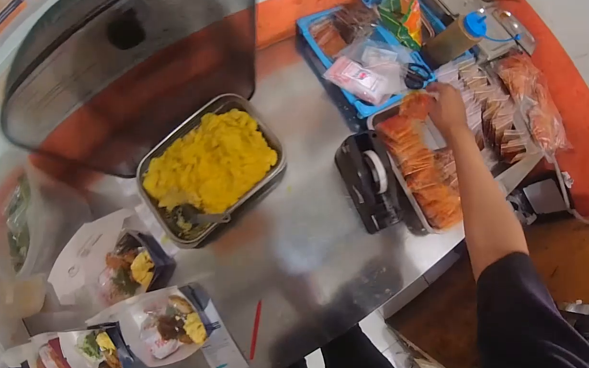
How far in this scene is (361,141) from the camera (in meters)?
0.550

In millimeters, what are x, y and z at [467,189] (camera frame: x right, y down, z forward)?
(262, 11, 392)

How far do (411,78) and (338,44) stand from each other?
207mm

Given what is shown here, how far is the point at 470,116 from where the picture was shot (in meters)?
0.609

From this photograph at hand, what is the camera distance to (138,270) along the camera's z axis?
0.526m

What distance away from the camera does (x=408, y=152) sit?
0.575 meters

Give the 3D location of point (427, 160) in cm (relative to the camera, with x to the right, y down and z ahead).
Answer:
(28.1, -4.9, 57.9)

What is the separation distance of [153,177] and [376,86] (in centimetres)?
51.3

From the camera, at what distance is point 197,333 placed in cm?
52.2

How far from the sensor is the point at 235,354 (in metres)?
0.537

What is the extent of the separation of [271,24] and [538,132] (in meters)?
0.804

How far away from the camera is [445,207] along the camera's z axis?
1.836 ft

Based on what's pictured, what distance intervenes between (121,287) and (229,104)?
1.526 ft

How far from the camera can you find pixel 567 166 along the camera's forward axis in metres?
0.751

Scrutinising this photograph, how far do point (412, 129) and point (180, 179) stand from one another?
493 millimetres

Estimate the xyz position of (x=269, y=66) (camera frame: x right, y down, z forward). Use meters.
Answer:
(-0.081, -0.338, 0.806)

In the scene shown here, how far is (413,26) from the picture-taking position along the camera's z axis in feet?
1.995
